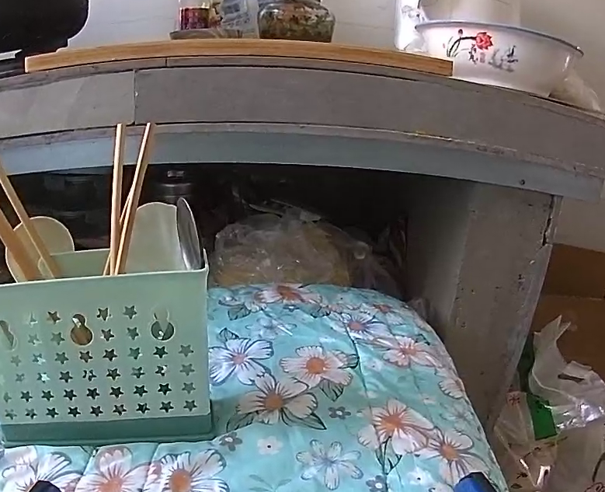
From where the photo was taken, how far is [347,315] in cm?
54.6

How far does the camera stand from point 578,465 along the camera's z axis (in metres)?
0.782

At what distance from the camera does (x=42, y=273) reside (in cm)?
34.2

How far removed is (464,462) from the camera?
327 millimetres

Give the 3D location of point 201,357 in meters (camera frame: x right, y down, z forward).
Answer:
(-0.073, 0.079, 0.333)

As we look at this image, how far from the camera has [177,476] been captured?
29.6 centimetres

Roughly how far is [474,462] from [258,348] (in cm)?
23.0

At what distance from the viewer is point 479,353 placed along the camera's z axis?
629 mm

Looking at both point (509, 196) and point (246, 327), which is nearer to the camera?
point (246, 327)

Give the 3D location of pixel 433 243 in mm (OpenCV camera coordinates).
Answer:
(193, -9, 691)

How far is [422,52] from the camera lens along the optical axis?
630 millimetres

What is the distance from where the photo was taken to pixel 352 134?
467 millimetres

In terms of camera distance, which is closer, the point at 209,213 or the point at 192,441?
the point at 192,441

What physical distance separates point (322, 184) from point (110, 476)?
783mm

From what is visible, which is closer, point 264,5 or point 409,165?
point 409,165

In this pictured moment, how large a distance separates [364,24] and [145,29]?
0.454 m

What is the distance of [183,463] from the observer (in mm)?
307

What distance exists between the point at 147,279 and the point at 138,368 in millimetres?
74

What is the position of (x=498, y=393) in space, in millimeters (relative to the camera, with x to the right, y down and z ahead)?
(303, 209, 657)

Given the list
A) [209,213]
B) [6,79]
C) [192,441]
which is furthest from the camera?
[209,213]

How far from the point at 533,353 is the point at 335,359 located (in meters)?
0.473

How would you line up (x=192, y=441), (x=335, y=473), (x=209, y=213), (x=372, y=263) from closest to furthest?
1. (x=335, y=473)
2. (x=192, y=441)
3. (x=372, y=263)
4. (x=209, y=213)

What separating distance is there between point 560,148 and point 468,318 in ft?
0.841
